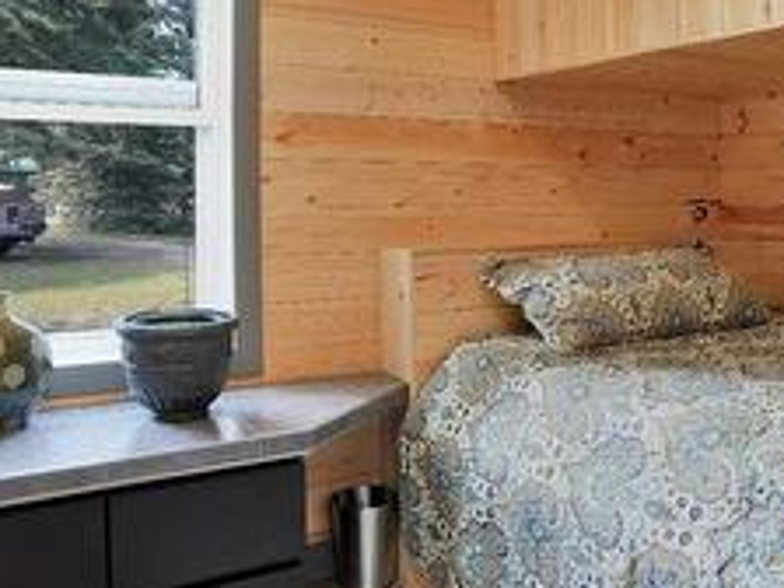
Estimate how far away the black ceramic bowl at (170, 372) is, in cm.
191.8
